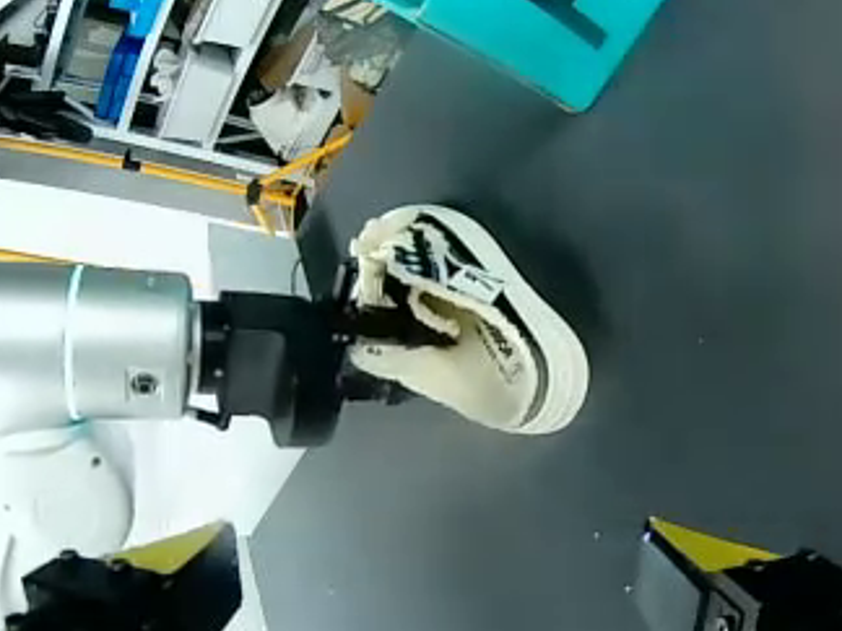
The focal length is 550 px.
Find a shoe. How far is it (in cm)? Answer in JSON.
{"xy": [515, 364], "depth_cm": 36.2}
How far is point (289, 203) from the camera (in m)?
2.339
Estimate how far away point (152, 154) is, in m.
2.177
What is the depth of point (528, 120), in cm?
41.9
